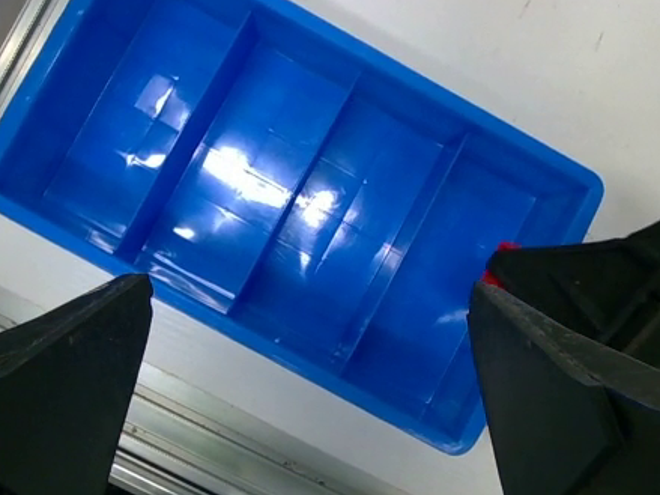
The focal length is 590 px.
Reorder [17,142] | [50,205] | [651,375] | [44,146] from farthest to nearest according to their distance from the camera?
1. [50,205]
2. [44,146]
3. [17,142]
4. [651,375]

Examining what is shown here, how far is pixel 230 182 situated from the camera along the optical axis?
0.44 metres

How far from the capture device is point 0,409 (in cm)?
8.4

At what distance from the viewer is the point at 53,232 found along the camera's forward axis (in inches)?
13.82

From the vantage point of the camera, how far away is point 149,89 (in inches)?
16.94

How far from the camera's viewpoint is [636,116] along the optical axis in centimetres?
45.8

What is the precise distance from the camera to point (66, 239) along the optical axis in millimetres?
351

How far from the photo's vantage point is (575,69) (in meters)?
0.46

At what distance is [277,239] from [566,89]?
25.3 cm

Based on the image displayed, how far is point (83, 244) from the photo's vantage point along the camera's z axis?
0.35 m

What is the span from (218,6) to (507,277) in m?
0.27

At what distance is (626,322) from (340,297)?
0.22 metres

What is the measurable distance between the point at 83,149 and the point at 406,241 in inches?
9.74

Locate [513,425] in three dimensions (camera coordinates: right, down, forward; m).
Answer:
(0.035, 0.034, 0.113)

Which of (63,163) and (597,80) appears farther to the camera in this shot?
(597,80)

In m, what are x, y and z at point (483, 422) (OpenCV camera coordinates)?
(0.095, 0.108, 0.370)

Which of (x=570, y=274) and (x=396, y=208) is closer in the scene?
(x=570, y=274)

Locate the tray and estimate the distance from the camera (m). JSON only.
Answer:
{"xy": [42, 88], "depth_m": 0.353}
